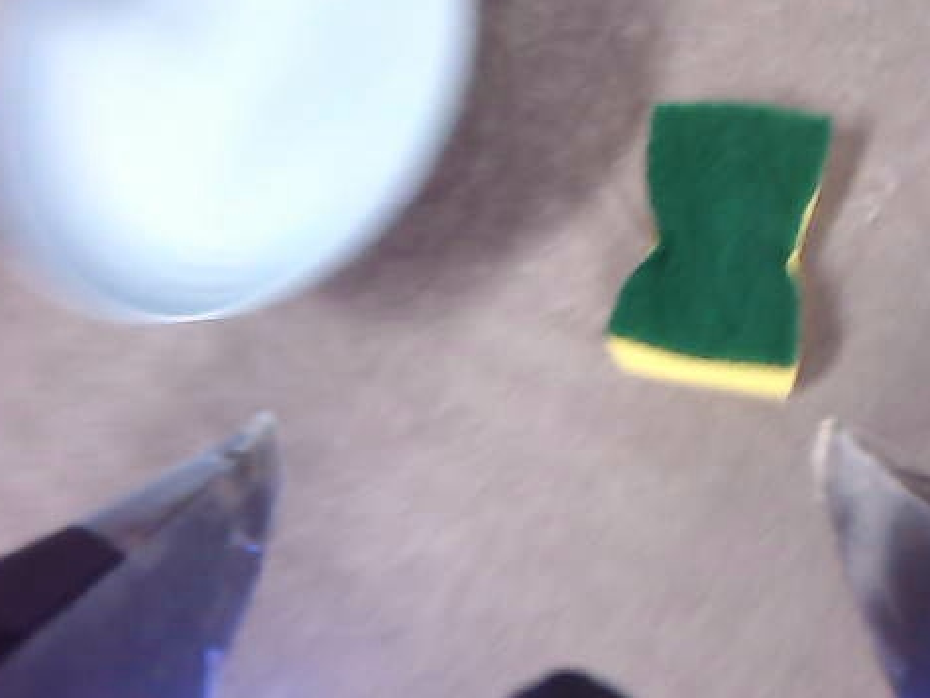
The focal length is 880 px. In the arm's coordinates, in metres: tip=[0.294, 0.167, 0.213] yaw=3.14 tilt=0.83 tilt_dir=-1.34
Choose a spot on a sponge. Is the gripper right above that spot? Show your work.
Sponge: at (706, 315)
Spot straight below the gripper: (687, 581)
Error right in the image ≈ 0.016 m
Error up in the image ≈ 0.084 m
Image right, in the arm's axes = (cos(yaw), sin(yaw)) = (cos(3.14), sin(3.14)) = (-1.000, 0.002)
Image up, in the arm's axes = (-sin(yaw), cos(yaw)) = (-0.002, -1.000)
Move = error right * image right + error up * image up = 0.016 * (-1.000, 0.002) + 0.084 * (-0.002, -1.000) = (-0.016, -0.084) m
Target = tip + move = (0.294, 0.167) + (-0.016, -0.084) = (0.278, 0.083) m
Distance to move = sqrt((-0.016)^2 + (-0.084)^2) = 0.086 m
Lined up (within 0.02 m)? 0.086 >= 0.02, so no
